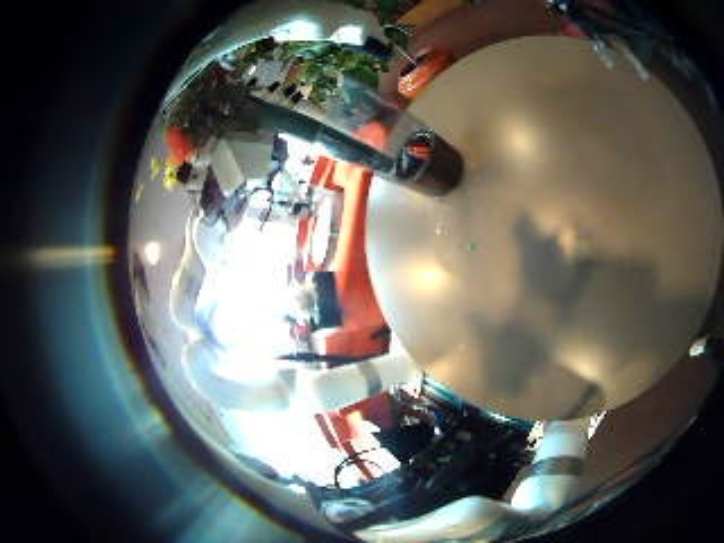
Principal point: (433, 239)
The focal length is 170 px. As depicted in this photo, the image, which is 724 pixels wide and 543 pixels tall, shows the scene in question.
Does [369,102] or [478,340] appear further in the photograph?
[478,340]

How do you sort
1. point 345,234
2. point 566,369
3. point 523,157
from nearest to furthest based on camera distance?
point 566,369 → point 523,157 → point 345,234

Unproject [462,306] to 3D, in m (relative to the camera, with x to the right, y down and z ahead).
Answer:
(0.049, 0.117, 0.281)

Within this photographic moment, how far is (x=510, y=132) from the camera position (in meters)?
0.265

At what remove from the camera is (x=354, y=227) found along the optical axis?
90.8 centimetres

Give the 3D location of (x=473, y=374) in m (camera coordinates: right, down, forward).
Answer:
(0.069, 0.235, 0.242)

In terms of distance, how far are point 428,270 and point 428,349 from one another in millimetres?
167

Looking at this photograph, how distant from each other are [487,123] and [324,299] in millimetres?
1160

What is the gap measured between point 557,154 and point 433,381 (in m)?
0.580

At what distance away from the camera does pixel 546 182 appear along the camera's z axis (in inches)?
8.68

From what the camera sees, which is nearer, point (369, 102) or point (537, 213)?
point (369, 102)

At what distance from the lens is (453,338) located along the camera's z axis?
0.282 meters

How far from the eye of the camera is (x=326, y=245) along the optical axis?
1701mm

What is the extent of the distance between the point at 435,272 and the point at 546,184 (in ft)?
0.819

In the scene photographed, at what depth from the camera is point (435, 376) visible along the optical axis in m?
0.291

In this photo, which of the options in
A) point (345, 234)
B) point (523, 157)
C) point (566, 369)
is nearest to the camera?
point (566, 369)

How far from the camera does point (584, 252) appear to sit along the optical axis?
176 millimetres

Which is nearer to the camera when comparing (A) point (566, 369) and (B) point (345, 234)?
(A) point (566, 369)

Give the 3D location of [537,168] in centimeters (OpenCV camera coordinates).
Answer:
(16.3, -11.2, 23.1)

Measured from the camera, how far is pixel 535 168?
0.765ft

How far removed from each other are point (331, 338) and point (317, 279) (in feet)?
1.830

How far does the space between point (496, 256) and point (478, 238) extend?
45 mm

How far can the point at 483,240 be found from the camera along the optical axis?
278 millimetres
